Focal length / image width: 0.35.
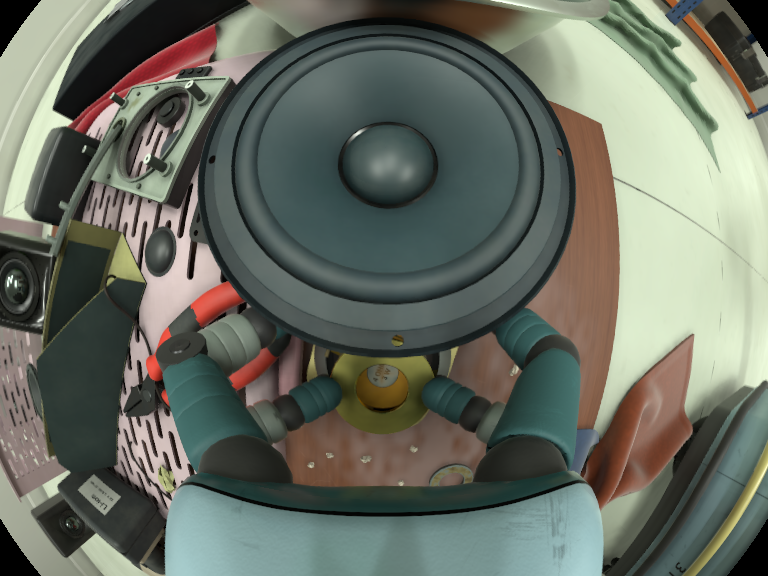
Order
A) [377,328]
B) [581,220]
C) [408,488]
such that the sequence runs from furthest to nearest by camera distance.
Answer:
[581,220] > [377,328] > [408,488]

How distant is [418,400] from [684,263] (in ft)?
1.130

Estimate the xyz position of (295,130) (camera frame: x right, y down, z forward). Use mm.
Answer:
(-36, -65, 94)

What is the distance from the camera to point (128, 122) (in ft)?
0.388

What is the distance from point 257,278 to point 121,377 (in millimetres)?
182

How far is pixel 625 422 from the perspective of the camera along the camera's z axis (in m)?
0.150

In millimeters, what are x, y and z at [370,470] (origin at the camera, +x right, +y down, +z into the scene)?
(-9, 122, 152)

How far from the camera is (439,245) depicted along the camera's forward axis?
91 millimetres

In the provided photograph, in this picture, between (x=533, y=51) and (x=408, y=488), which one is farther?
(x=533, y=51)

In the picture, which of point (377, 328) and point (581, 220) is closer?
point (377, 328)

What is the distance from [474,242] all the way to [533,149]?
47 millimetres

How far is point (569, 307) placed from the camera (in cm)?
15.3

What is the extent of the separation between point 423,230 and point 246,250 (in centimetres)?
6.3

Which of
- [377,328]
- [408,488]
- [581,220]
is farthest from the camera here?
[581,220]

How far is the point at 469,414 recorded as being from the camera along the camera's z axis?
3.72 inches

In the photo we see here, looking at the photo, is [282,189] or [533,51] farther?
[533,51]

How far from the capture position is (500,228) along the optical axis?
85 millimetres

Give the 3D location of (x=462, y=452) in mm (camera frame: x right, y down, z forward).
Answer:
(52, 110, 152)

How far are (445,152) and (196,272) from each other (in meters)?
0.149

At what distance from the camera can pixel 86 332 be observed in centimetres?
9.8

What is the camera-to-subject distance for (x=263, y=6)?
0.090 meters

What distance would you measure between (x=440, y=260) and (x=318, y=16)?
0.154 m

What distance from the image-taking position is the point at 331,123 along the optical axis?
0.334 ft
